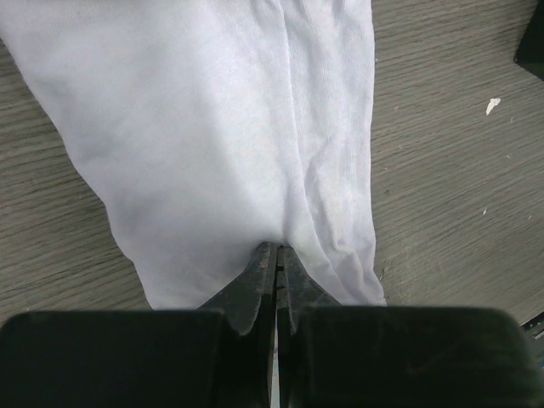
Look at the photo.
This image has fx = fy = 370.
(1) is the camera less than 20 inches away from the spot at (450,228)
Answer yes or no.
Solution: Yes.
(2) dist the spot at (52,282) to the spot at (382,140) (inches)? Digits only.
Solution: 5
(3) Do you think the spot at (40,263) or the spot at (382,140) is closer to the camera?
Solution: spot at (40,263)
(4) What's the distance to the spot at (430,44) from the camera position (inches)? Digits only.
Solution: 6
